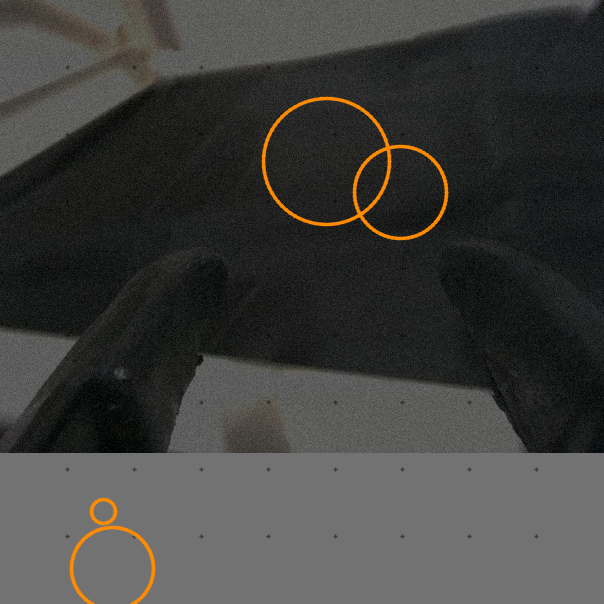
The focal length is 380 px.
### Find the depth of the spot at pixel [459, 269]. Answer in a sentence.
The depth is 0.094 meters.

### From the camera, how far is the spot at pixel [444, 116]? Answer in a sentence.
It's 0.265 meters away.

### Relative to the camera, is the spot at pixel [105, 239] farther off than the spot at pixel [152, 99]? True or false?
false

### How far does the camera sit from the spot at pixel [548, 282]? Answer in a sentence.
It's about 0.070 meters away.

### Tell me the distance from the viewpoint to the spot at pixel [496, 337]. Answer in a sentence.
That's 0.078 meters.

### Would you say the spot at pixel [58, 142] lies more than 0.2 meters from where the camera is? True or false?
true

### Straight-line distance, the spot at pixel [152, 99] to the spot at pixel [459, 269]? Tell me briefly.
Close to 0.458 meters.

